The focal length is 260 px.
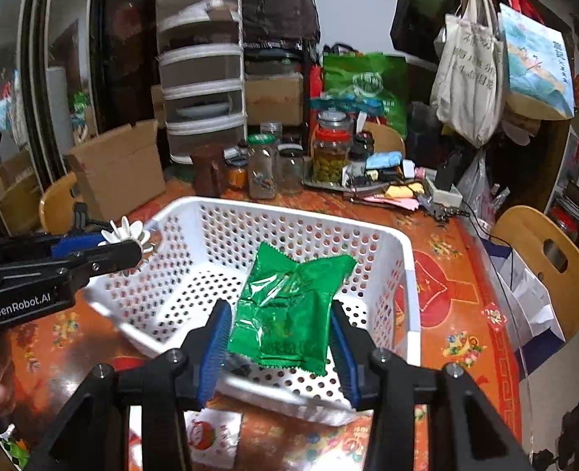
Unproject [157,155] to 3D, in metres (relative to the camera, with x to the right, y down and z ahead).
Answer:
(-0.337, -0.207, 0.567)

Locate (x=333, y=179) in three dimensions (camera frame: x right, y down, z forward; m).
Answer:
(0.110, -0.138, 0.617)

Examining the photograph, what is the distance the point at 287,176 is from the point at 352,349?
0.529m

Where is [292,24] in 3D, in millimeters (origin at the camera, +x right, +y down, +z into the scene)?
(25, -854, 765)

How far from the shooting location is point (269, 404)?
0.587 feet

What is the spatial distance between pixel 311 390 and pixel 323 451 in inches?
2.80

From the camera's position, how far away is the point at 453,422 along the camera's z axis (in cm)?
4.4

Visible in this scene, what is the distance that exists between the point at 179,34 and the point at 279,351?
75.4 centimetres

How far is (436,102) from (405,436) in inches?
33.91

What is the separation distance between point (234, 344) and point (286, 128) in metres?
1.017

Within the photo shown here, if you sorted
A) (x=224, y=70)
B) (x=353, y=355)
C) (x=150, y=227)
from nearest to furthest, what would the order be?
1. (x=353, y=355)
2. (x=150, y=227)
3. (x=224, y=70)

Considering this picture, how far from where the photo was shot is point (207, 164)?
0.551m

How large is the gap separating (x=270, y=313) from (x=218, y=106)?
0.645 meters

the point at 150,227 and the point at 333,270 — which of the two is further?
the point at 150,227

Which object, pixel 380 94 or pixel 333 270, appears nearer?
pixel 333 270

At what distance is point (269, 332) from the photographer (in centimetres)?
11.2

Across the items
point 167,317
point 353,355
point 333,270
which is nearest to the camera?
point 353,355

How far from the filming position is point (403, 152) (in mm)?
895

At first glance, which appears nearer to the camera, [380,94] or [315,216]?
[315,216]

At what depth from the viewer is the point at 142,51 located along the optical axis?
2.784 ft

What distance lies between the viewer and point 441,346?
27.7 centimetres

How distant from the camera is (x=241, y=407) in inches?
8.80

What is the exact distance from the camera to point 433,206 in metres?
0.544
